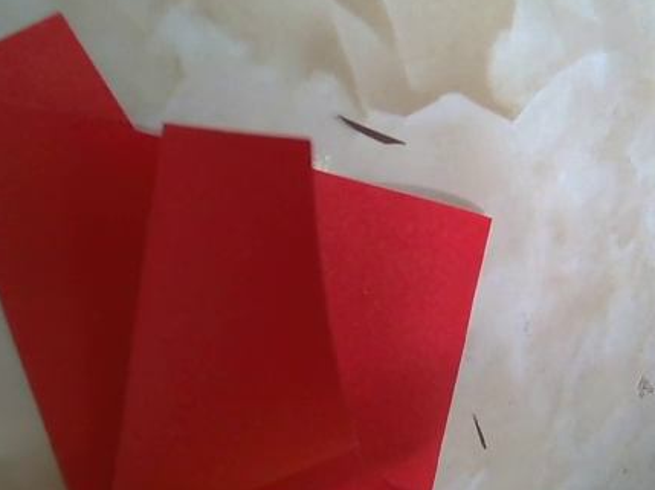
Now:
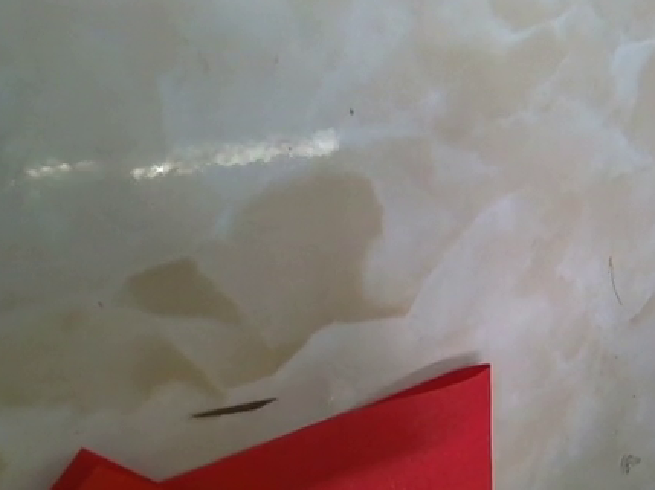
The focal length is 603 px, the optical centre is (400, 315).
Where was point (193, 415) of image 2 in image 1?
[340, 118]
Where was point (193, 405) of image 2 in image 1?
[341, 108]
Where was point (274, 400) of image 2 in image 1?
[401, 143]
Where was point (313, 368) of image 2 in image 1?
[436, 130]
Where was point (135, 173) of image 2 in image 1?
out of view
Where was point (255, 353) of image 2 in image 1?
[397, 86]
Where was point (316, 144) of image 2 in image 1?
out of view
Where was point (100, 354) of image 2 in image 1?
[283, 8]
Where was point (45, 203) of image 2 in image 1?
out of view
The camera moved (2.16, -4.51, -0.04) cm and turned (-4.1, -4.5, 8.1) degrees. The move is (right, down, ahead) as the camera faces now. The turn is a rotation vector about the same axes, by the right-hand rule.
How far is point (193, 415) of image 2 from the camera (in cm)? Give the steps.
Match in image 1: (340, 118)
Lens distortion: small
Without the rotation = (340, 118) rotated by (4.1, 4.5, -8.1) degrees = (356, 78)
Disparity in y = 78 - 415 = -337 px
Pixels from centre = 78 - 315 = -237 px
Depth = (focal length * move down - pixels from centre * move ahead) / disparity = (603 * (-4.51) - (-237) * (-0.04)) / (-337) = (-2719.53 - 9.48) / (-337) = -2729.01 / (-337) = 8.1 cm
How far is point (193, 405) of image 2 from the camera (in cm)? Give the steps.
Match in image 1: (341, 108)
Lens distortion: small
Without the rotation = (341, 108) rotated by (4.1, 4.5, -8.1) degrees = (355, 68)
Disparity in y = 68 - 405 = -337 px
Pixels from centre = 68 - 315 = -247 px
Depth = (focal length * move down - pixels from centre * move ahead) / disparity = (603 * (-4.51) - (-247) * (-0.04)) / (-337) = (-2719.53 - 9.88) / (-337) = -2729.41 / (-337) = 8.1 cm
